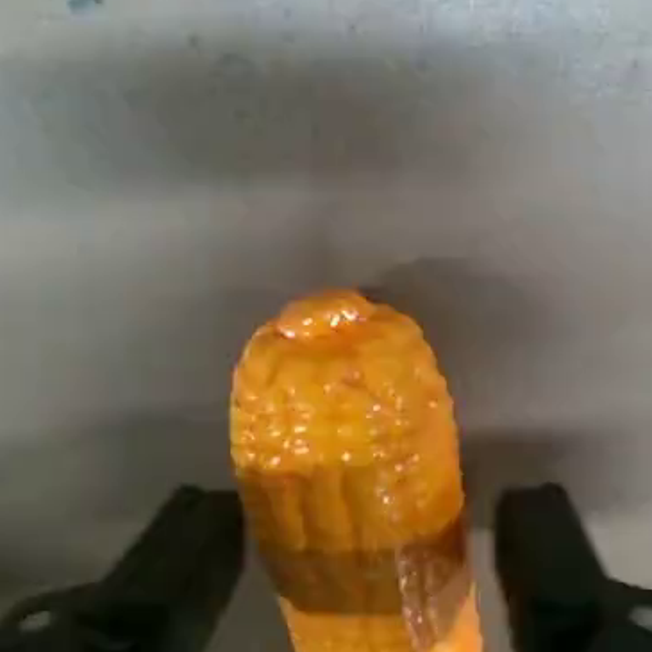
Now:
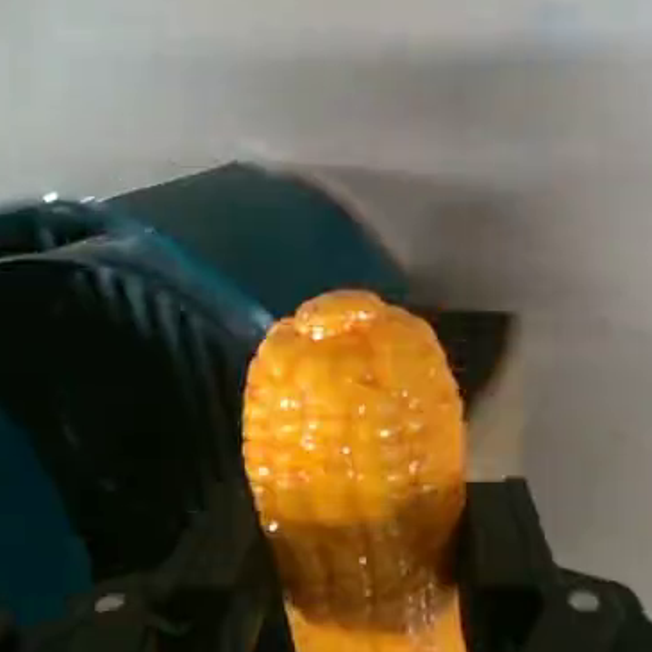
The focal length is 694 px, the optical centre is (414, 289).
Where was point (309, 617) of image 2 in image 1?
moved
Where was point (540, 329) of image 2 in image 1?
out of view
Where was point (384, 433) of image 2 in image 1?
moved
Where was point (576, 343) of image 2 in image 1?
out of view
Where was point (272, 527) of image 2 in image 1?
moved
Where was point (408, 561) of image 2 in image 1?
moved
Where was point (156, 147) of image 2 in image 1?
out of view
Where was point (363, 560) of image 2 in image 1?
moved
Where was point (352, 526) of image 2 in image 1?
moved
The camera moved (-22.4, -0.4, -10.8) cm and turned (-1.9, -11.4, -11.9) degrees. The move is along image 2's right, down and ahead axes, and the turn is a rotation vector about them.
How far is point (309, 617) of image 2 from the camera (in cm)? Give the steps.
Match in image 1: it moved, so can't triangulate
Depth by eye ≈ 12.7 cm
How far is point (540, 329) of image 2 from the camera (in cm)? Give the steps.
Match in image 1: out of view, so can't triangulate
Depth by eye ≈ 32.2 cm
